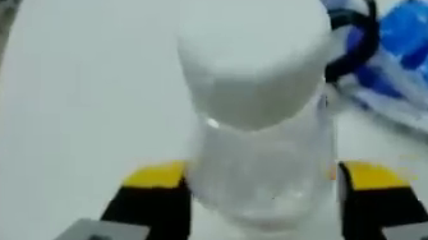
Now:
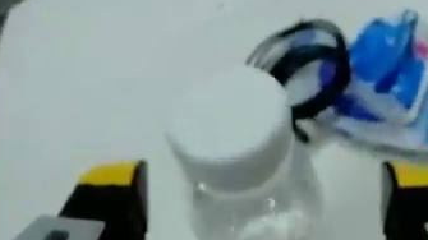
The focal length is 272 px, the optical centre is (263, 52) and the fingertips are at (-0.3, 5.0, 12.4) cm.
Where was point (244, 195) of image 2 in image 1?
[251, 135]
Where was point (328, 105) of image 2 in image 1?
[352, 72]
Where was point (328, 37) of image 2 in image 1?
[361, 3]
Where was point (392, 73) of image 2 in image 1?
[421, 51]
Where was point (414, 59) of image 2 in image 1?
out of view
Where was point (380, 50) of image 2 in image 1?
[411, 26]
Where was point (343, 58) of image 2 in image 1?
[372, 27]
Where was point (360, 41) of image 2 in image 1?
[392, 15]
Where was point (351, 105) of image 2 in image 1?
[375, 78]
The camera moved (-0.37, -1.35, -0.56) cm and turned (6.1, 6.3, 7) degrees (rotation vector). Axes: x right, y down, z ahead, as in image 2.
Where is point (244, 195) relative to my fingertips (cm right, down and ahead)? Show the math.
In image 1: (251, 135)
Lens distortion: too large to triangulate
Depth ≈ 9.3 cm
Right of the camera ≈ -0.7 cm
Down from the camera ≈ 5.4 cm
From the fingertips = (right, down, depth) - fingertips = (-0.7, 5.4, 9.3) - (-0.3, 5.0, 12.4) = (-0.4, 0.4, -3.1) cm
Would closing now pinch that exact spot? maybe
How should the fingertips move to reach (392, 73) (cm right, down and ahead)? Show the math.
In image 1: (421, 51)
Lens distortion: too large to triangulate
Depth ≈ 25.2 cm
Right of the camera ≈ 13.0 cm
Down from the camera ≈ 2.1 cm
From the fingertips = (right, down, depth) - fingertips = (13.0, 2.1, 25.2) - (-0.3, 5.0, 12.4) = (13.3, -2.9, 12.8) cm
Would closing now pinch that exact spot? no
